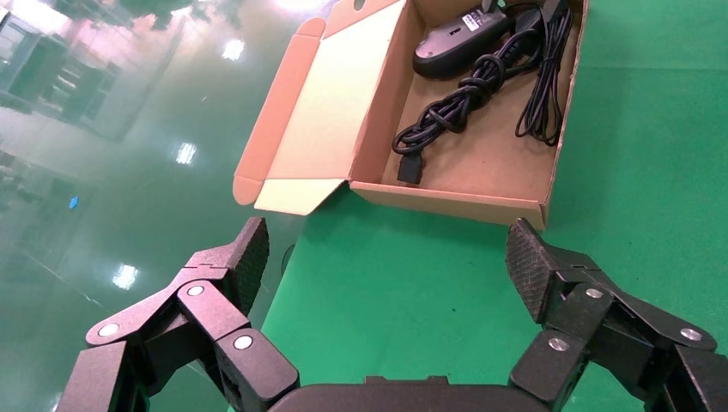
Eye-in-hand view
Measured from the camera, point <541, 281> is 12.6 cm away.
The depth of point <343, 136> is 45.0 cm.
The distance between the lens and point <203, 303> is 10.1 cm.
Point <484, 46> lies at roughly 40.5 cm from the camera.
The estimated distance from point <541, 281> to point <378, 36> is 43.0 cm.
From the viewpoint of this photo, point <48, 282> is 66.7 cm away.
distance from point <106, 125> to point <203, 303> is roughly 83.7 cm
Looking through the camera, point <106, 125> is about 75.5 cm away.
